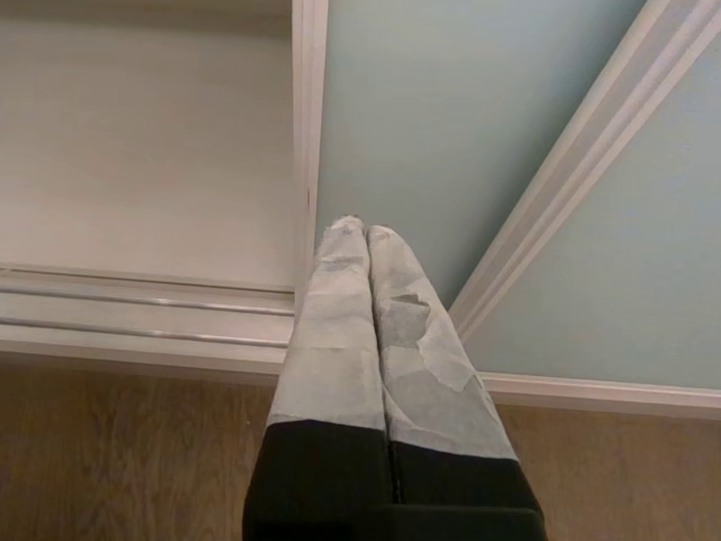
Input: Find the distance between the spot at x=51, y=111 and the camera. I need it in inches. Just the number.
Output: 30.3
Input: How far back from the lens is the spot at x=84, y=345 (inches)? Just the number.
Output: 25.4
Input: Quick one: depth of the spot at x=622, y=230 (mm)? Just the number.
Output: 386
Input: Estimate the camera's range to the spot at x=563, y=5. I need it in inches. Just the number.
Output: 10.7
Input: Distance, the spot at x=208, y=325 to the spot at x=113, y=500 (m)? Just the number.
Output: 0.239
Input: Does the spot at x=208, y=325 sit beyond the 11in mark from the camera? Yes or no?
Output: Yes
